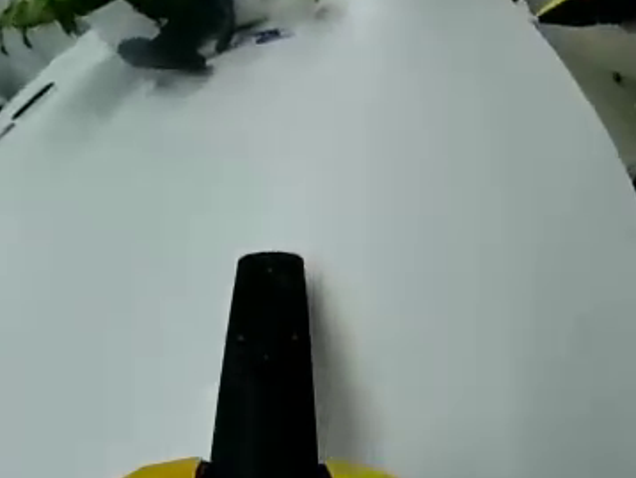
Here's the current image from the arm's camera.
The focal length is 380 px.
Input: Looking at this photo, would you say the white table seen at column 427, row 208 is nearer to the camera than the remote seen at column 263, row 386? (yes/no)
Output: no
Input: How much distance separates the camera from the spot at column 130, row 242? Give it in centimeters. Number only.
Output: 27.5
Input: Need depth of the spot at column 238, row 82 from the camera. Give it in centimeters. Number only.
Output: 39.3
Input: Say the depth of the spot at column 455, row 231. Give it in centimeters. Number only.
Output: 23.1
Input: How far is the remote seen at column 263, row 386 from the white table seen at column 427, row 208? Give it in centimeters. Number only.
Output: 17.0
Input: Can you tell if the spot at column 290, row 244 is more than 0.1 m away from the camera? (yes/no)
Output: yes
